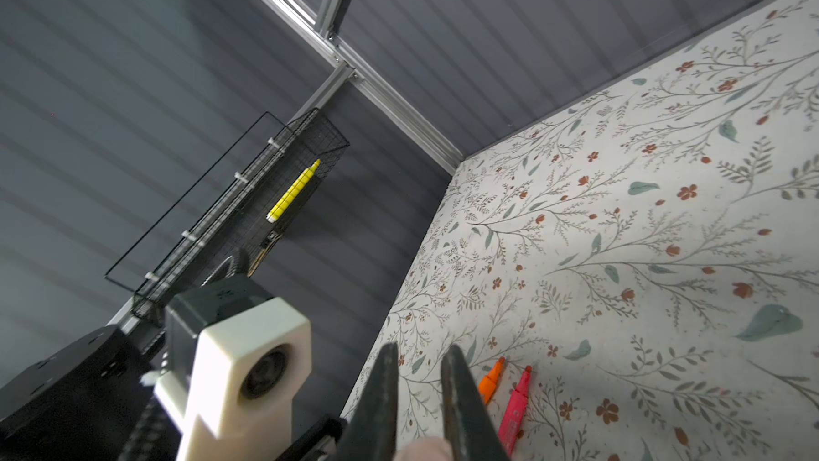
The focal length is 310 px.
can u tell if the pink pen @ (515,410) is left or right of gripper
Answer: Right
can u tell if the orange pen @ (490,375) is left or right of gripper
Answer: Right
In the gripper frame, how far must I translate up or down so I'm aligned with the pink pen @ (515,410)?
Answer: Down by 21.6cm
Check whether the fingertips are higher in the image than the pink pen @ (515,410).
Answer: Yes
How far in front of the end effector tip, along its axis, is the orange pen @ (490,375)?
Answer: 14.9cm
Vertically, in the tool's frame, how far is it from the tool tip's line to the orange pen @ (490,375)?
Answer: Down by 23.3cm
